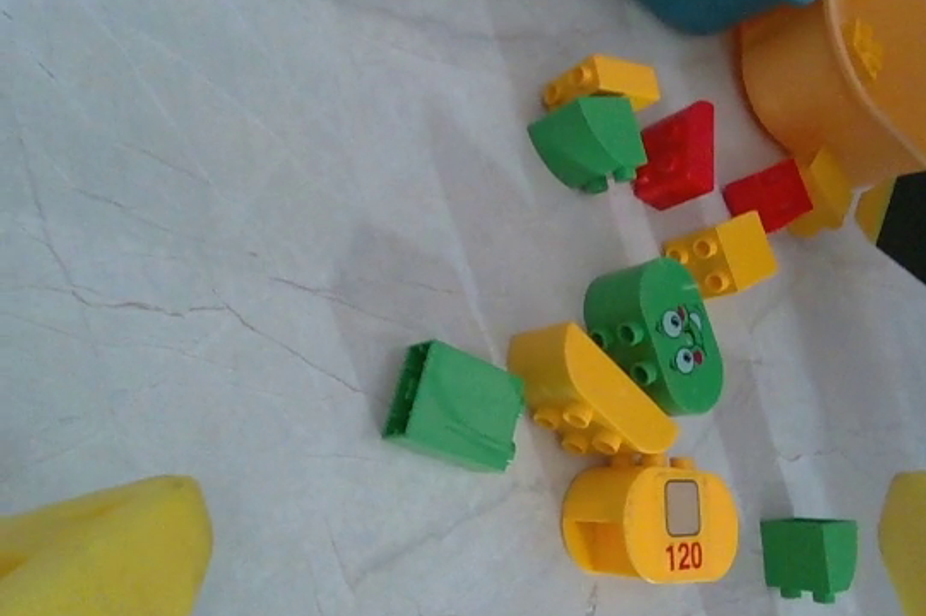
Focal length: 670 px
Query: Explaining to a person looking back at the camera: is the green face brick at [644, 313] on their left or right relative to the green block at [457, 404]? Format: JSON
Result: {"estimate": "left"}
Query: Counting the green block at [457, 404] and the green face brick at [644, 313], how many lie further right in the image than the green face brick at [644, 313]: one or none? Format: JSON
Result: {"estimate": "none"}
